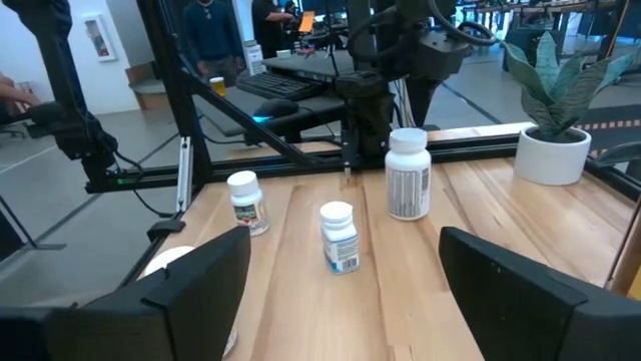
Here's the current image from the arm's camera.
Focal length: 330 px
Approach-axis distance from fingertips to the white cap located at (408, 138), please. I need it in cm. Answer in a sentence. -> The forward distance from the fingertips along the gripper's axis to the white cap located at (408, 138) is 34.5 centimetres.
how far in front of the tool tip is the white bottle located at (408, 158), along the approach
I need it in cm. Answer in a sentence. -> Moving straight along its axis, the tool tip reaches the level of the white bottle located at (408, 158) after 34.2 centimetres.
How far apart sideways are the gripper tips and the white bottle located at (408, 158), and in what direction in cm? Answer in a sentence. -> The lateral move that lines the hand up with the white bottle located at (408, 158) is 11.4 centimetres to the right.
